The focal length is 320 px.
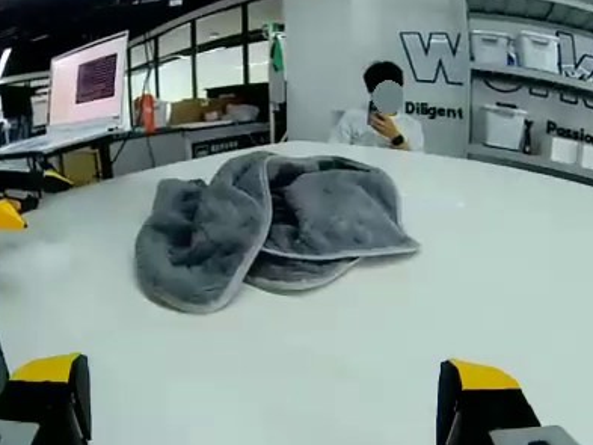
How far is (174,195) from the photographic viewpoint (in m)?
0.39

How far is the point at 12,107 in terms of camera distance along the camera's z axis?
2.04 meters

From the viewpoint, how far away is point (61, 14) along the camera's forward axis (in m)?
0.52

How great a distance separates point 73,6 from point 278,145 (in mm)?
876

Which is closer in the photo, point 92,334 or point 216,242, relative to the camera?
point 92,334

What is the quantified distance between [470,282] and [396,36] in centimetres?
278.1

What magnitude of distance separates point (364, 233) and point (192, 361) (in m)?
0.21

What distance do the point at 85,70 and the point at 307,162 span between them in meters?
0.67

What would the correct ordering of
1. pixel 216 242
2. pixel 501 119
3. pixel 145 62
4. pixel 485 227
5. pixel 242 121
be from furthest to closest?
pixel 145 62
pixel 242 121
pixel 501 119
pixel 485 227
pixel 216 242

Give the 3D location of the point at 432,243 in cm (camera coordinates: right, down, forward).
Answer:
(16.9, 2.7, 37.0)

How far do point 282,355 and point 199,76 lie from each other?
15.491ft

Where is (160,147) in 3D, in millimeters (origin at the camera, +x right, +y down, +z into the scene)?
(-939, -524, 2030)

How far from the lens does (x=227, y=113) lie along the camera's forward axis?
9.408ft

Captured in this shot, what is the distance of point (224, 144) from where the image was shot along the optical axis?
247.7 cm

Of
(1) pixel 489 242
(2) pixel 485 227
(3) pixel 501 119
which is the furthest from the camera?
(3) pixel 501 119

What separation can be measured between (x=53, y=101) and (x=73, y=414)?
0.99 m

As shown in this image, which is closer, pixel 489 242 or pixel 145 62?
pixel 489 242

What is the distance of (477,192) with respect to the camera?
23.54 inches

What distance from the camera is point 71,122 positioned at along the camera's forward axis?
677 mm

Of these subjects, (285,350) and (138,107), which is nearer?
(285,350)

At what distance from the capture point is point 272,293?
0.28m

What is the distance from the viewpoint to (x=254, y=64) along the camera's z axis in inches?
142.91

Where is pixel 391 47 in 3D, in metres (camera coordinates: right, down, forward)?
(0.877, -1.528, 2.429)
